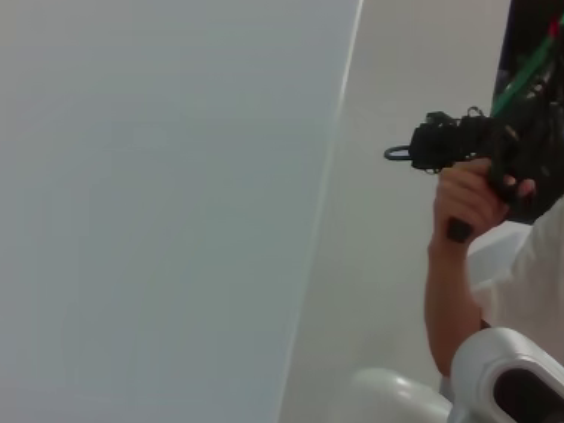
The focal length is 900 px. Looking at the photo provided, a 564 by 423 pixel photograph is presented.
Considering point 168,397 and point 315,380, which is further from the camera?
point 315,380

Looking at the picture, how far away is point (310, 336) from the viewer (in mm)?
1856

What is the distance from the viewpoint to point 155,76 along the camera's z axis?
2.836ft

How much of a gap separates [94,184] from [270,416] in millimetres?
269

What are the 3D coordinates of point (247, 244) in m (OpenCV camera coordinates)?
(-0.032, 0.030, 0.838)

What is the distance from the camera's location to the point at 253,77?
872mm

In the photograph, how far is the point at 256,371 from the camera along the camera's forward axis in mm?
814

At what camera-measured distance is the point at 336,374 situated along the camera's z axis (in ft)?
6.056

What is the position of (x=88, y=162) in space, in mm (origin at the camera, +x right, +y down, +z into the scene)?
(-182, -47, 842)

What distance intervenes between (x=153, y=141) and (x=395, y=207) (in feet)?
3.707

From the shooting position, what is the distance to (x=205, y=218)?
83.9 centimetres

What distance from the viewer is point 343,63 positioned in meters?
0.887

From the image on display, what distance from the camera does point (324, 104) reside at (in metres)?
0.874

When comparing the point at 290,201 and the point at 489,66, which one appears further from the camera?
the point at 489,66

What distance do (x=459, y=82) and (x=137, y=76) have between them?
48.59 inches

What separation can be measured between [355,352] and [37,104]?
114.5 cm

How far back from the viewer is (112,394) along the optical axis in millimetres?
798

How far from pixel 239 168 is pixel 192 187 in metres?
0.048

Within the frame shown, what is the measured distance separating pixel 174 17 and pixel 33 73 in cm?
14.6

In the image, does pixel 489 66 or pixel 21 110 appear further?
pixel 489 66

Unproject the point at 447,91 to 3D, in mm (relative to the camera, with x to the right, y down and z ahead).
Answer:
(345, -252, 1974)
